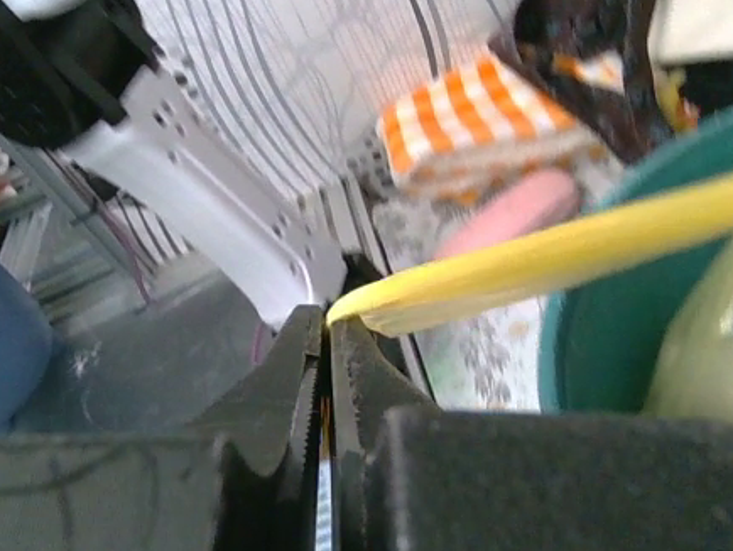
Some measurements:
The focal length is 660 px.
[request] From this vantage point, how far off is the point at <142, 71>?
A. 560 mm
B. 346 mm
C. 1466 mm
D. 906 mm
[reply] B.
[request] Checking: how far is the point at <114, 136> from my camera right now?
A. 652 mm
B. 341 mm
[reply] B.
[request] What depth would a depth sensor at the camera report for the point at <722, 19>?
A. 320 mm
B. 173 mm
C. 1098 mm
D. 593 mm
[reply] D.
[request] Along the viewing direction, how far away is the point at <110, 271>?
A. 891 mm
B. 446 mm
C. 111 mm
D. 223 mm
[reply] A.
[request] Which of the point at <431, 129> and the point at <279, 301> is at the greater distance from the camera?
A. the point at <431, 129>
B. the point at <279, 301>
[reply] A.
